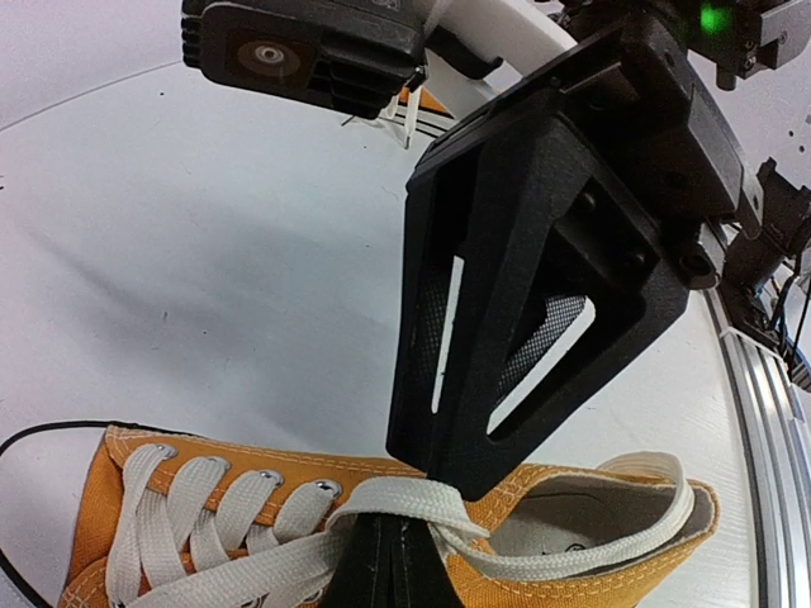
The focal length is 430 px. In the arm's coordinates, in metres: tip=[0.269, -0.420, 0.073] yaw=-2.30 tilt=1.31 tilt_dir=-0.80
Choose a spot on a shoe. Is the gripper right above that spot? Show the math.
Shoe: at (198, 522)
Where the gripper would land: (349, 572)
Offset right in the image ≈ -0.048 m
Offset up in the image ≈ -0.003 m
Image right, in the arm's axes = (cos(yaw), sin(yaw)) = (cos(-2.30), sin(-2.30)) = (-0.666, -0.746)
Image up, in the arm's axes = (-sin(yaw), cos(yaw)) = (0.746, -0.666)
Move = offset right * image right + offset up * image up = -0.048 * (-0.666, -0.746) + (-0.003) * (0.746, -0.666) = (0.030, 0.038) m
Target = tip + move = (0.269, -0.420) + (0.030, 0.038) = (0.299, -0.382) m
Length of the move = sqrt(0.030^2 + 0.038^2) = 0.048 m
Lined up (within 0.02 m)? 0.048 >= 0.02, so no
